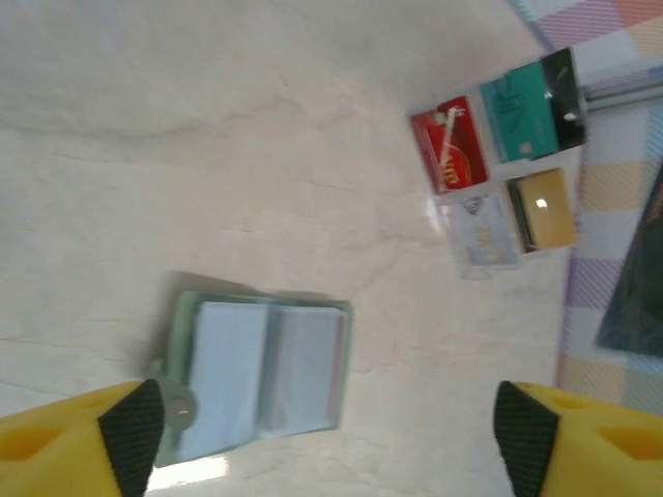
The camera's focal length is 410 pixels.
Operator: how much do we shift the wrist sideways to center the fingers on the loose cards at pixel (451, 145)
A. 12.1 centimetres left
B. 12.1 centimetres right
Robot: B. 12.1 centimetres right
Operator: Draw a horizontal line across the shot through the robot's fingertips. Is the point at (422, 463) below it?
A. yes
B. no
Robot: A. yes
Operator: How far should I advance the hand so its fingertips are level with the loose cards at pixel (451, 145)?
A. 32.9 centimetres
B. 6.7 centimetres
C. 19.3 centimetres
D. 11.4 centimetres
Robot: A. 32.9 centimetres
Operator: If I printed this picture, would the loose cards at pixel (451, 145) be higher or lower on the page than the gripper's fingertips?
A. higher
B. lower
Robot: A. higher
